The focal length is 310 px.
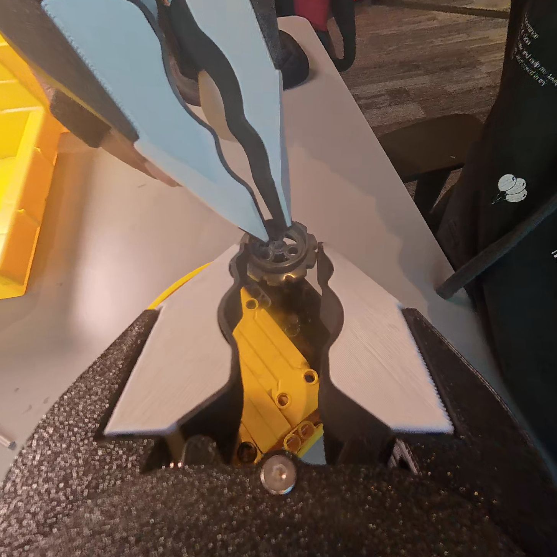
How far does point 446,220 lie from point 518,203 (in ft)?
0.327

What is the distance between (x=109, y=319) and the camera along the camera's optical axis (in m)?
0.273

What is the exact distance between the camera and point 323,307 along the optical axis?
4.35 inches

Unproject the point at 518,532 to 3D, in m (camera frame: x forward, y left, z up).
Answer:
(0.048, -0.038, -0.040)

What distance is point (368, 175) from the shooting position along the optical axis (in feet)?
1.123

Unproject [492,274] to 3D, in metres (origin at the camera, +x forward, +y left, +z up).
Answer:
(0.232, -0.164, 0.003)

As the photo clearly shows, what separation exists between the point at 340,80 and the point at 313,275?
12.28 inches

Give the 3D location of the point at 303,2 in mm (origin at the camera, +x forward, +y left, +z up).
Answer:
(817, -68, 730)

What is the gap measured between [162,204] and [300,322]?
0.788 feet

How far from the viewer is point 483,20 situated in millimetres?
1837

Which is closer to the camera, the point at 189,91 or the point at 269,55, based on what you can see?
the point at 269,55

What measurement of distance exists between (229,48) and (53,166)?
0.303m

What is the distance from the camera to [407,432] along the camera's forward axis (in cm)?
6.2

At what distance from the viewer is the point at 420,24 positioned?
6.007 feet

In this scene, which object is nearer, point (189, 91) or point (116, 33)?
point (116, 33)

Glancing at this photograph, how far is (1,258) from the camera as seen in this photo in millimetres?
244

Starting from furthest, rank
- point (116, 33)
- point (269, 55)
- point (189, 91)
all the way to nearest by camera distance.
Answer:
point (189, 91)
point (269, 55)
point (116, 33)

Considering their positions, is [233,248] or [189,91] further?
[189,91]

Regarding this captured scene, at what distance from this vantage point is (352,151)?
1.181 feet

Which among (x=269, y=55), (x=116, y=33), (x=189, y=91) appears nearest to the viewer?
(x=116, y=33)

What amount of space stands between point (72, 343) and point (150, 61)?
243mm

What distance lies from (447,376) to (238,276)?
0.071m

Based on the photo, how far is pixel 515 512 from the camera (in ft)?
0.163
